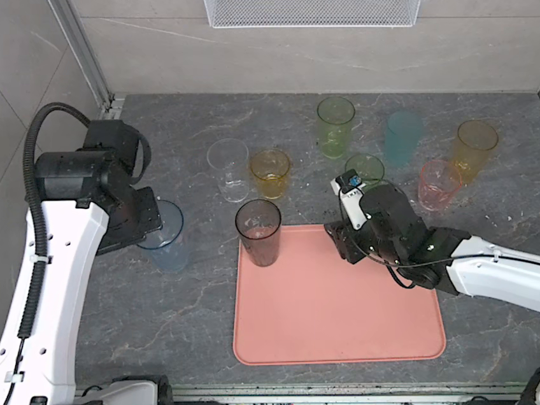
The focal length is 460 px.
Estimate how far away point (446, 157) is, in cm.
110.6
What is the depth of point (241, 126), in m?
1.17
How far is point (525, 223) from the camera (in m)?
0.99
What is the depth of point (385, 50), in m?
1.17
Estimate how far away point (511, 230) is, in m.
0.99
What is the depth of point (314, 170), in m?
1.08
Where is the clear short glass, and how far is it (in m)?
(228, 157), 1.107 m
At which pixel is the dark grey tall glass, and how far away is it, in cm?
(254, 217), 84.1 cm
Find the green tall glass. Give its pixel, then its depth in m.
(335, 120), 1.000 m
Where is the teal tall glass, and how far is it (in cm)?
(407, 125), 102.1 cm
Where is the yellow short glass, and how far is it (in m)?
(270, 172), 1.079 m
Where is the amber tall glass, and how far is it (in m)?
(472, 146), 0.952 m
